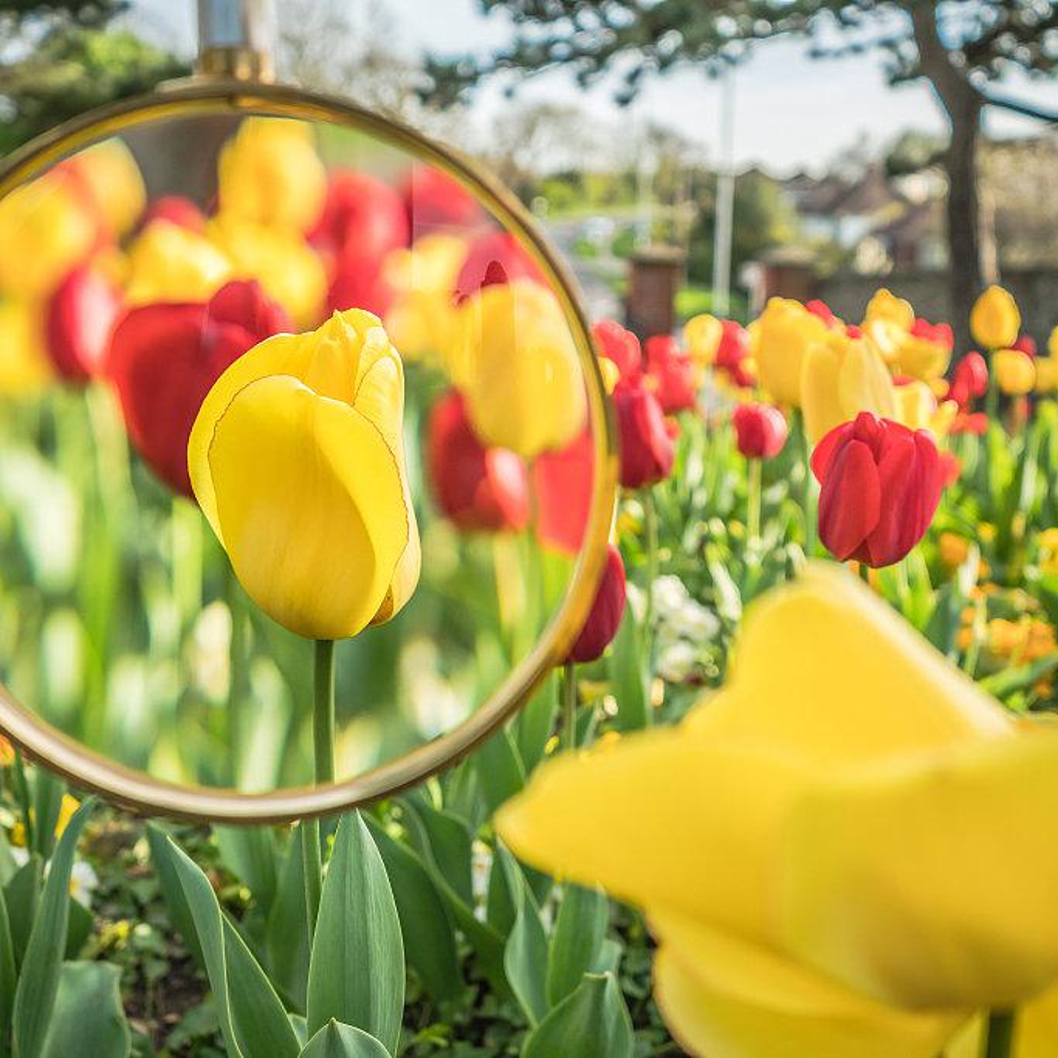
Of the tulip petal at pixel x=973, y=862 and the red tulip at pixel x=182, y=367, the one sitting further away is the red tulip.
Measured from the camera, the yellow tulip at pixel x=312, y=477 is 13.7 inches away.
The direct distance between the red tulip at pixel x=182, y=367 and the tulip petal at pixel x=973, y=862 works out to 8.5 inches.
